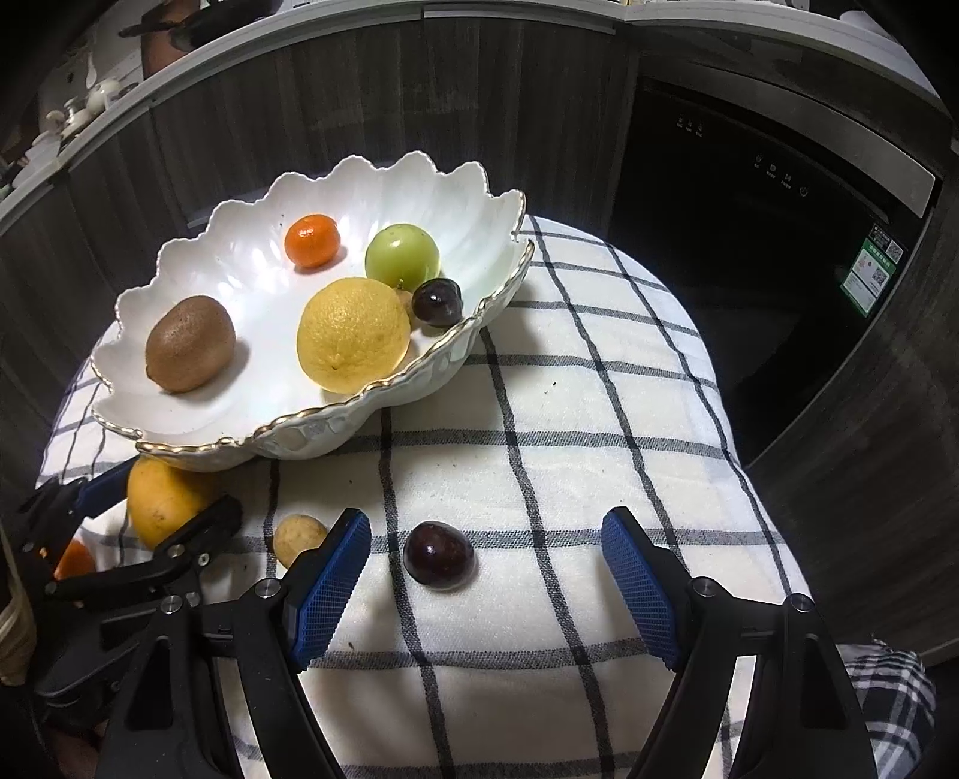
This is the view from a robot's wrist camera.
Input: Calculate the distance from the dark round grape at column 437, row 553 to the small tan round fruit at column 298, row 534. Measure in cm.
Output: 5.7 cm
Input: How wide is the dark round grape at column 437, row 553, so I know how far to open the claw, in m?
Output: 0.028 m
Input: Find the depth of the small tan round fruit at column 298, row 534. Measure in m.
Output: 0.128 m
